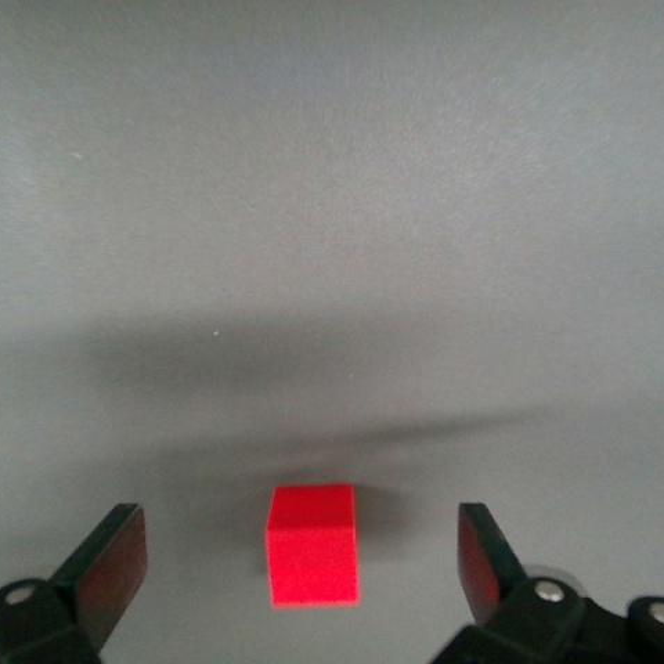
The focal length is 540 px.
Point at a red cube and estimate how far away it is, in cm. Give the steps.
Location: (313, 545)
Edge pixels: (308, 484), (314, 606)
Size in pixels = sqrt((314 - 308)**2 + (606 - 484)**2) = 122 px
Real size ~ 4.9 cm
Depth = focal length * real size / size in pixels = 540 * 4.9 / 122 = 21.7 cm
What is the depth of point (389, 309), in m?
0.22
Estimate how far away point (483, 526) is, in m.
0.13
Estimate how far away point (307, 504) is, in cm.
22.3
